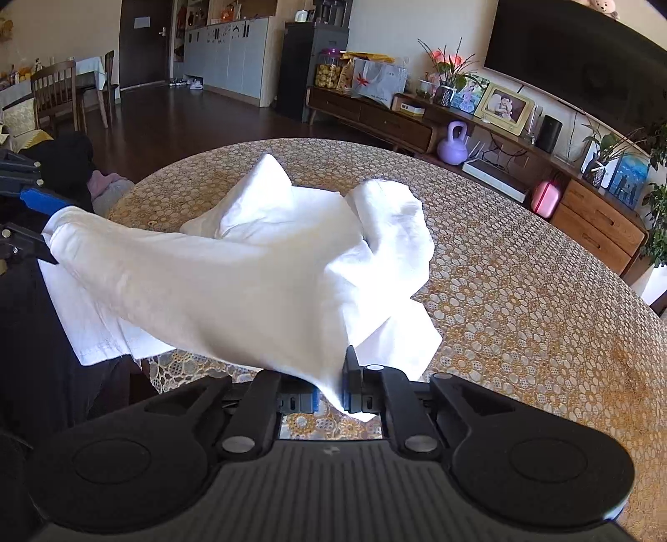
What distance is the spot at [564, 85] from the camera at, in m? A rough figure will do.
1.10 metres
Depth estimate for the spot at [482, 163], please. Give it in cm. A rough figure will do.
165 centimetres
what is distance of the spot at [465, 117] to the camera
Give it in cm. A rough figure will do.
147 centimetres
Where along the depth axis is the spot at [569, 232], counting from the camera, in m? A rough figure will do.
1.23 metres
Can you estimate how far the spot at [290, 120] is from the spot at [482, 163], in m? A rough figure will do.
1.61 metres
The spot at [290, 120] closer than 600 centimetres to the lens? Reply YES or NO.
YES
